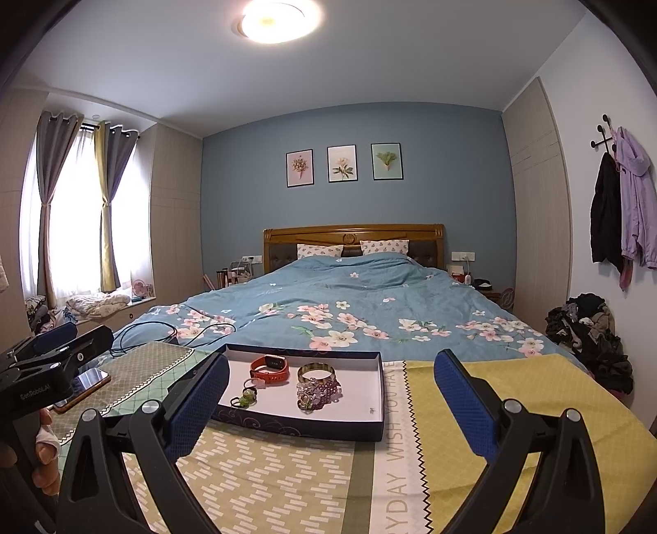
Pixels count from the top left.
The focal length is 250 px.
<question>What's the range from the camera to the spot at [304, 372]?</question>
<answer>1.4 ft.</answer>
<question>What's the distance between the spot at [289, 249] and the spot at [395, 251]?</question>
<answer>3.4 ft.</answer>
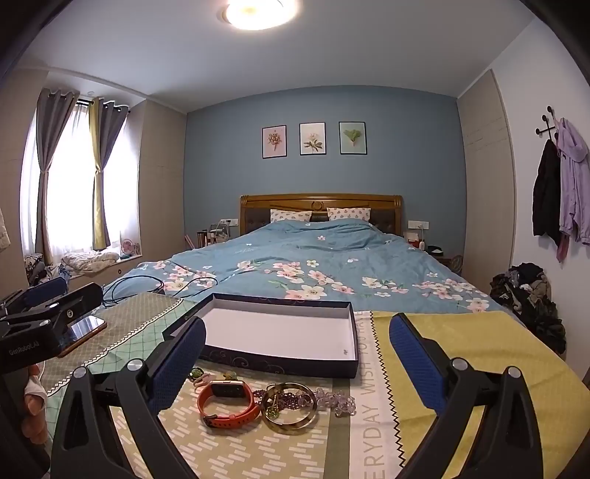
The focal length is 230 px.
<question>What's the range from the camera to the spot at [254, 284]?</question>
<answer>2.5 ft.</answer>
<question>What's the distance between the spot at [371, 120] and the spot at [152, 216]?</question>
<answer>9.1 ft.</answer>
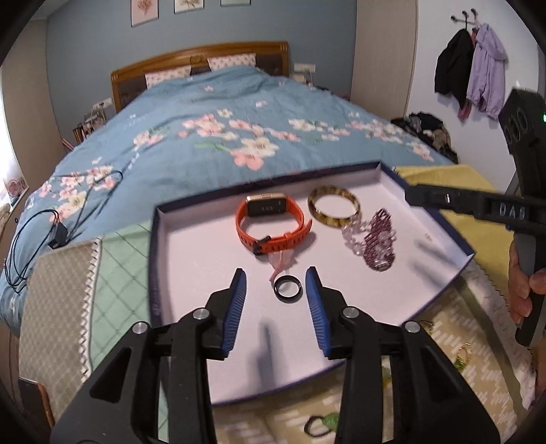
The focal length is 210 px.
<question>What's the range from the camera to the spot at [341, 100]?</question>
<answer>3.5 ft.</answer>
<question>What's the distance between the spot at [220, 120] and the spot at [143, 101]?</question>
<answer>3.5 ft.</answer>
